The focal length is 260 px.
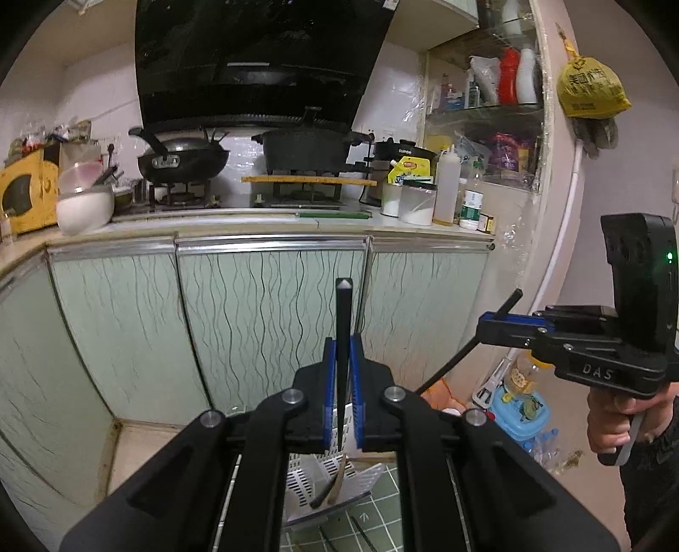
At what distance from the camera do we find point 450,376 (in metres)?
0.93

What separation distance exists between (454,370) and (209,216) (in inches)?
38.61

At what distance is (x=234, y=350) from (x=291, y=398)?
24.83 inches

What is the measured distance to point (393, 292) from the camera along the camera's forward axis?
0.68m

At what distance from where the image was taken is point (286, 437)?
65 millimetres

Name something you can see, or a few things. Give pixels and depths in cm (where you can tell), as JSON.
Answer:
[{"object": "brown utensil", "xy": [339, 480]}, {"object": "white slotted utensil holder", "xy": [306, 480]}, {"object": "blue toy", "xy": [520, 409], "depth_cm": 68.4}, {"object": "black chopstick", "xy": [343, 314]}, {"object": "black pot", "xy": [306, 146], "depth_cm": 68.6}, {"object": "wok", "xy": [183, 159], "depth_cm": 56.1}]

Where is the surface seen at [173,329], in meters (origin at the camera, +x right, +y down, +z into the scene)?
(-0.421, 0.119, 0.558)

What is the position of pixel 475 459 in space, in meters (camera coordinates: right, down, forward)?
(0.035, 0.046, 0.049)

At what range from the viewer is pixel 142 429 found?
0.67 m

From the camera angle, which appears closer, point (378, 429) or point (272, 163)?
point (378, 429)

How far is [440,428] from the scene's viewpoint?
6.1 centimetres

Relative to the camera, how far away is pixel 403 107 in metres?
1.01

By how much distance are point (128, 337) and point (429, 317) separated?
879 millimetres

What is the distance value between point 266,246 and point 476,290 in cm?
67.4

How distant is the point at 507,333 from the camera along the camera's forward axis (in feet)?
0.49

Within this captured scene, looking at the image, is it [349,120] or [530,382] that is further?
[349,120]

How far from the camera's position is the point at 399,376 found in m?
0.83

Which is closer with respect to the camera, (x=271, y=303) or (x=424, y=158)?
(x=271, y=303)
